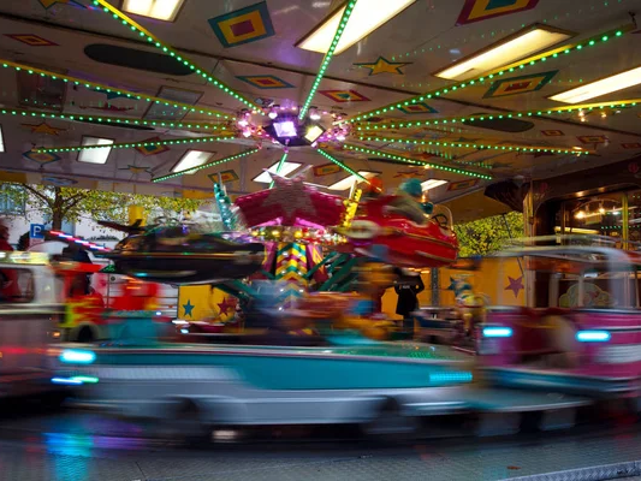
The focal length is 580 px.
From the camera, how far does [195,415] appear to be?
4026 millimetres

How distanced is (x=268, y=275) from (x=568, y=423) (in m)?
3.36

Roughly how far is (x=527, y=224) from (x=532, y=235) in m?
0.29

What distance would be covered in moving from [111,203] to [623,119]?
66.6 feet

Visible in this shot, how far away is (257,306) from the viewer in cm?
469

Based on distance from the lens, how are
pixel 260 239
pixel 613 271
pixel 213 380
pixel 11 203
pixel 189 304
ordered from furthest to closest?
pixel 11 203, pixel 189 304, pixel 260 239, pixel 613 271, pixel 213 380

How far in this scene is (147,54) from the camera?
740 cm

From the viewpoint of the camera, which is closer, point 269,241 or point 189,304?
point 269,241

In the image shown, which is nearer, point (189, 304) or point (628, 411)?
point (628, 411)

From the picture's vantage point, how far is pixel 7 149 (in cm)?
1200

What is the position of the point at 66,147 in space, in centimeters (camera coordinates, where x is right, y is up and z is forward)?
(-490, 180, 1135)

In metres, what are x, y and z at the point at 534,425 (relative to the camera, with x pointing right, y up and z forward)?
(1.74, -1.50, 4.67)

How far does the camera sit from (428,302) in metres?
14.9

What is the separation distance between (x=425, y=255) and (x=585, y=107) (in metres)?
4.52

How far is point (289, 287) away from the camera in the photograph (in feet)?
17.2

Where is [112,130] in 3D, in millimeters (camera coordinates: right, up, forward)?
(-3730, 1975, 10514)

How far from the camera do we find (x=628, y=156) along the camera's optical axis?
11.6m

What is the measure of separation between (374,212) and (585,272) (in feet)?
7.38

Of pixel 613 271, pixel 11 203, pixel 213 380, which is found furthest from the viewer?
pixel 11 203

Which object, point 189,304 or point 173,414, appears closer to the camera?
point 173,414

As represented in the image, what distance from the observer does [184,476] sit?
11.1ft

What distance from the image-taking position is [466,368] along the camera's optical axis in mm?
4303

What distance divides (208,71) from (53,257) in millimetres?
3273
